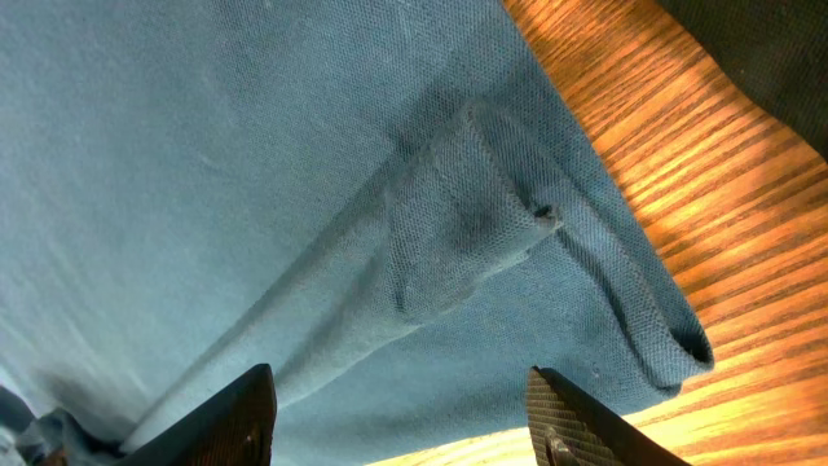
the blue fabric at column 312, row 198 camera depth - 6.7 in
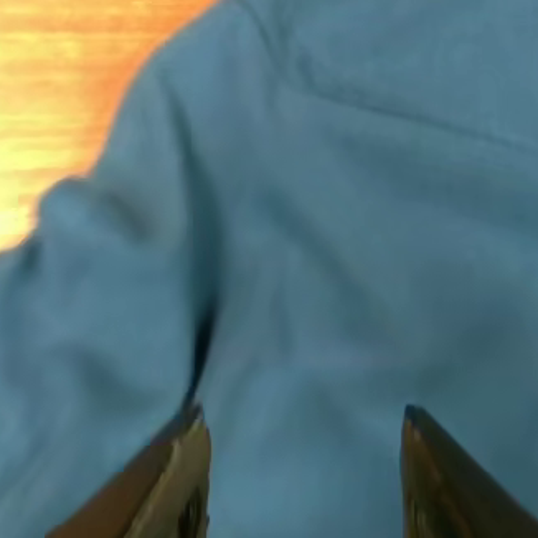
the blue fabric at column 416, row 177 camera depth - 8.5 in
